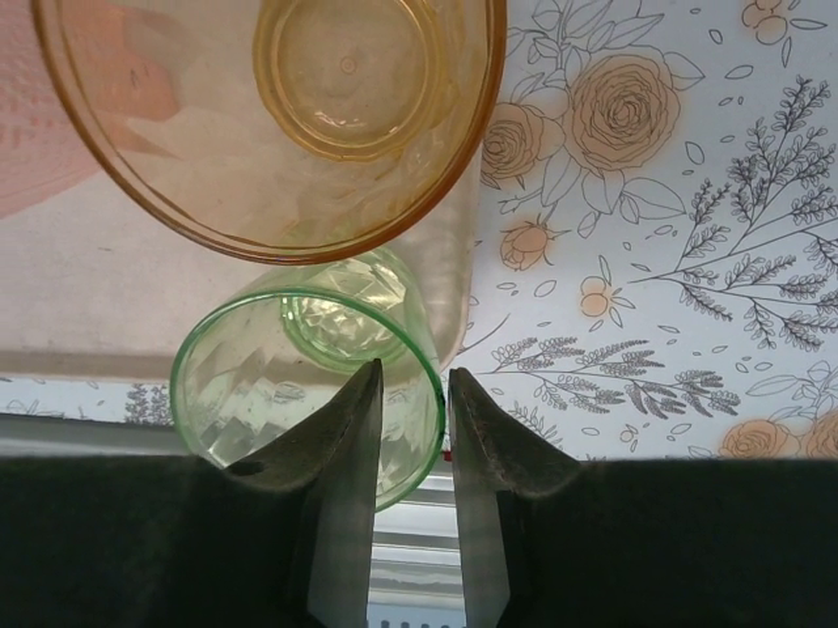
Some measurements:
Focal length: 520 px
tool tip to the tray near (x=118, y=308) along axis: 5.5 cm
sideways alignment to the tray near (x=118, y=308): Left 12.4 cm
